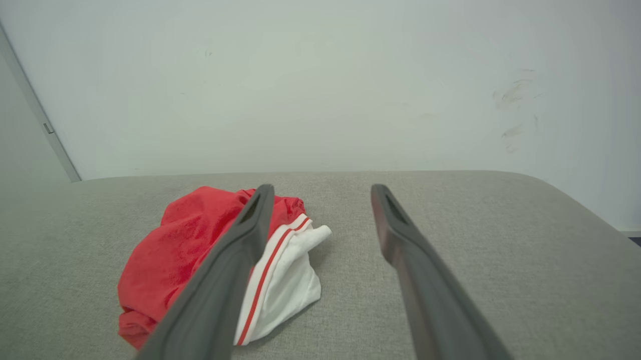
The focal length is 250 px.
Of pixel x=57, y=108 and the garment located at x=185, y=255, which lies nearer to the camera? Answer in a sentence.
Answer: Of pixel x=57, y=108 and the garment located at x=185, y=255, the one in front from the camera's view is the garment located at x=185, y=255.
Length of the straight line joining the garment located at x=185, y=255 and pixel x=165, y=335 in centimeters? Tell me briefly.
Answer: The garment located at x=185, y=255 and pixel x=165, y=335 are 19.7 cm apart.
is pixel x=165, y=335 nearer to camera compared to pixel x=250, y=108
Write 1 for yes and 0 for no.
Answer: 1
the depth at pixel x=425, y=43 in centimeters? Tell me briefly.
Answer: From the lens, pixel x=425, y=43 is about 54.1 cm away.
